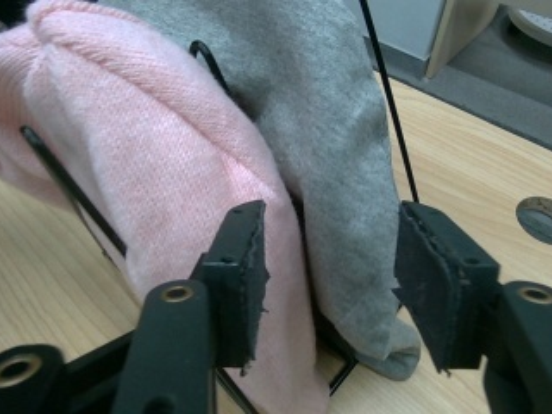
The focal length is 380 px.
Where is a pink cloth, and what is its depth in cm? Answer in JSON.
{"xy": [80, 76], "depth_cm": 10.4}
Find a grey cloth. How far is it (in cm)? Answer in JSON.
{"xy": [285, 45], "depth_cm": 13.1}
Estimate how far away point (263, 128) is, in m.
0.151
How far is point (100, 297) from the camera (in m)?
0.266
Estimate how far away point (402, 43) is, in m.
1.391
